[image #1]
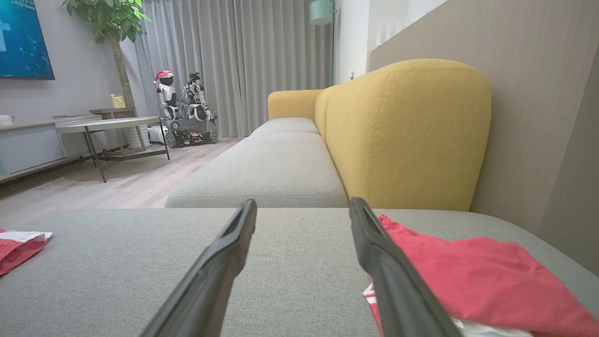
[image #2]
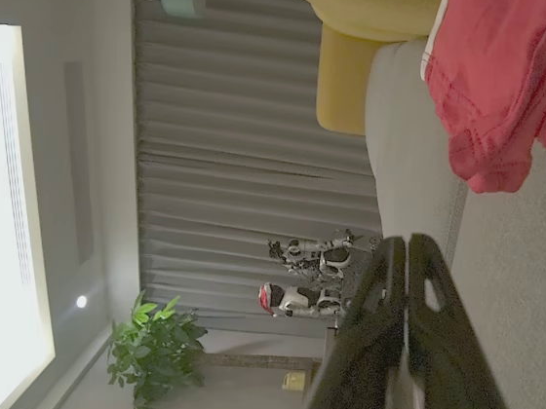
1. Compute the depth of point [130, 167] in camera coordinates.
around 4.17 metres
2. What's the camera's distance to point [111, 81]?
around 3.96 metres
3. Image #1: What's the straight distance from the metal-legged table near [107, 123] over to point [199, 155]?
around 0.94 metres
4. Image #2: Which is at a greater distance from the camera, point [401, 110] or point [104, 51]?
point [104, 51]
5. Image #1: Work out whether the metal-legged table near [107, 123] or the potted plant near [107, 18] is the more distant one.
the potted plant
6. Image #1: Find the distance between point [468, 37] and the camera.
around 0.64 metres
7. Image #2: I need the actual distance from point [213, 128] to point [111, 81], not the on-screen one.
around 0.77 metres
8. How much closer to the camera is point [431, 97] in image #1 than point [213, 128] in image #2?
3.55 metres
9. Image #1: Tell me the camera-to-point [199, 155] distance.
around 2.64 metres
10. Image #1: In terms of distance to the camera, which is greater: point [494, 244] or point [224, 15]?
point [224, 15]
